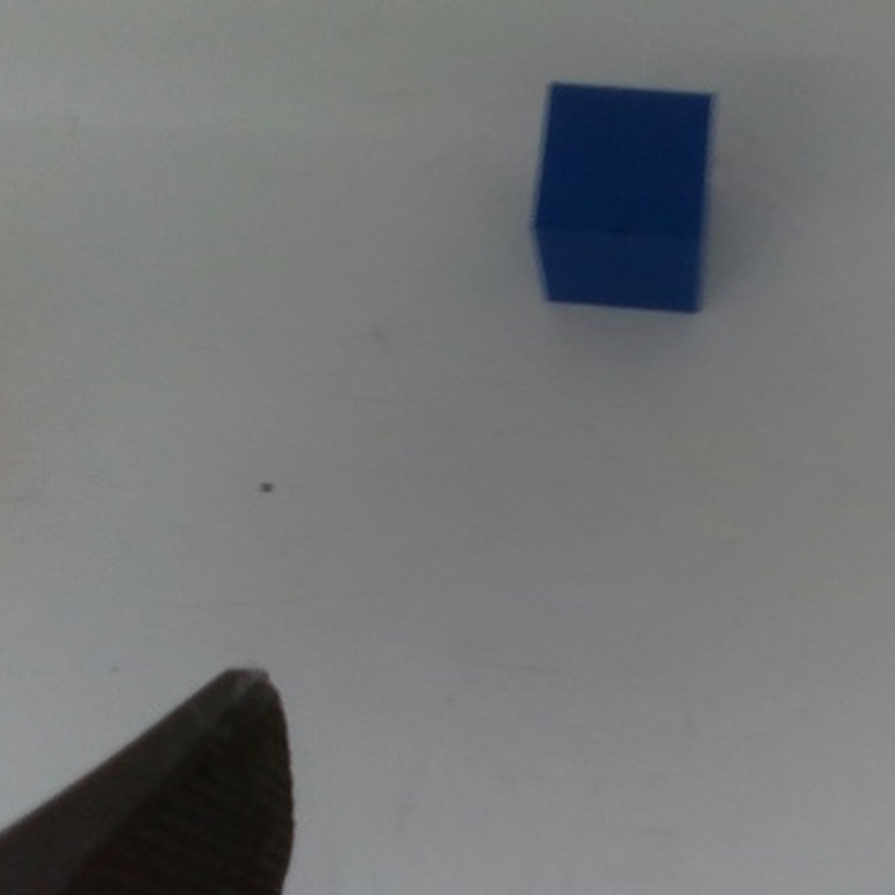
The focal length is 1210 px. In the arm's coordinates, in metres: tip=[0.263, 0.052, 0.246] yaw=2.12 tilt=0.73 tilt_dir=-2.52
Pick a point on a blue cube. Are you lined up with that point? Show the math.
Blue cube: pixel (622, 202)
Where the gripper would land if lowered straight down: (666, 859)
Gap right in the picture ≈ -0.011 m
Gap up in the picture ≈ 0.183 m
Picture right, in the arm's axes = (cos(yaw), sin(yaw)) = (cos(2.12), sin(2.12)) = (-0.522, 0.853)
Picture up, in the arm's axes = (-sin(yaw), cos(yaw)) = (-0.853, -0.522)
Move = gap right × picture right + gap up × picture up = -0.011 × (-0.522, 0.853) + 0.183 × (-0.853, -0.522) = (-0.150, -0.105) m
Goal = tip + move = (0.263, 0.052) + (-0.150, -0.105) = (0.113, -0.053) m
Length of the move = √((-0.150)² + (-0.105)²) = 0.183 m
Lined up (within 0.02 m)? 0.183 ≥ 0.02, so no
